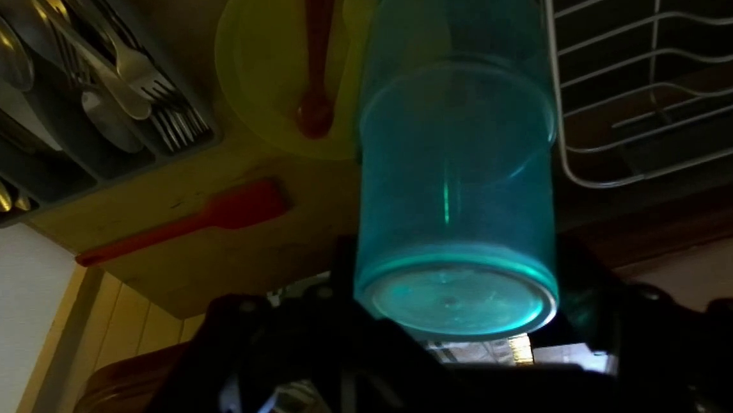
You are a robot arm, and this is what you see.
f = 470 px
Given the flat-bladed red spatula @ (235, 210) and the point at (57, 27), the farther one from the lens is the flat-bladed red spatula @ (235, 210).
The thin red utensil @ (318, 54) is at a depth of 377 millimeters.
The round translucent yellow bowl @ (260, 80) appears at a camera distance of 390 millimeters.
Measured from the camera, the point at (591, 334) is 135 millimeters away.
